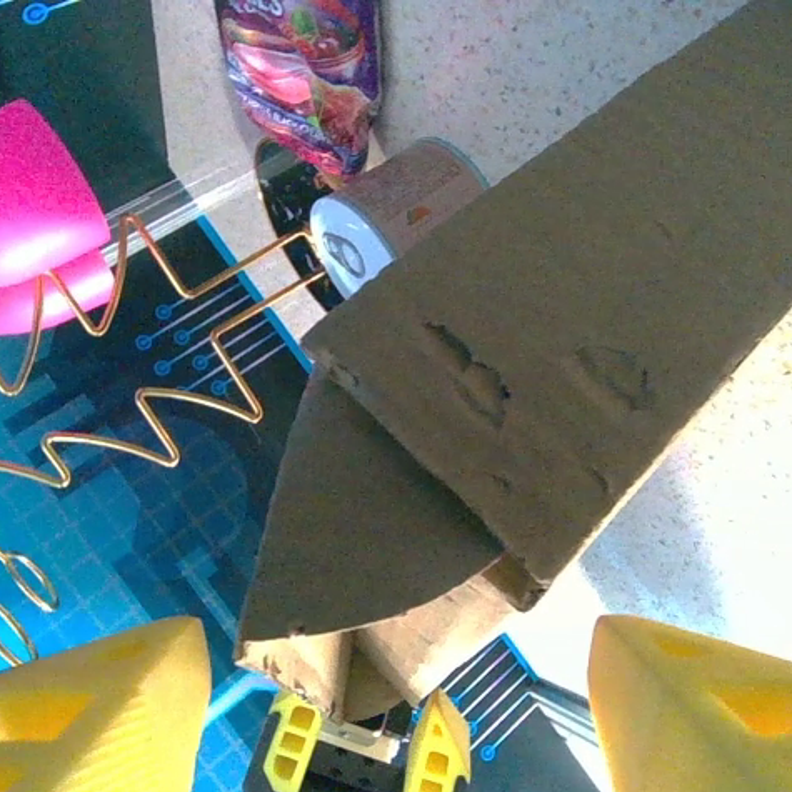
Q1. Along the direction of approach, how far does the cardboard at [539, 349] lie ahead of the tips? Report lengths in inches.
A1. Looks like 1.4 inches.

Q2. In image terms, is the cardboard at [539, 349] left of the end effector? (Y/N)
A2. N

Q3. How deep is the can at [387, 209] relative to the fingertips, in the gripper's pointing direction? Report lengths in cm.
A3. 22.9 centimetres.

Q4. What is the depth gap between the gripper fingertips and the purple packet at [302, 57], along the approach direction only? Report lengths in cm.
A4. Looks like 29.6 centimetres.

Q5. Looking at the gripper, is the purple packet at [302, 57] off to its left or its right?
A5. Left for the purple packet at [302, 57].

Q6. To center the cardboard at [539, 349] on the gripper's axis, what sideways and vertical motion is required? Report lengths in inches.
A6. It's 0.9 inches to the right and 1.3 inches up.

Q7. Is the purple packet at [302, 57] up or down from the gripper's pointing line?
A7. Move up.

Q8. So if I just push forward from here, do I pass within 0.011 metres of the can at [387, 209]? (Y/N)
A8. N

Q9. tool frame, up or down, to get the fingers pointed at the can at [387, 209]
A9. In gripper coordinates, the vertical direction toward the can at [387, 209] is up.

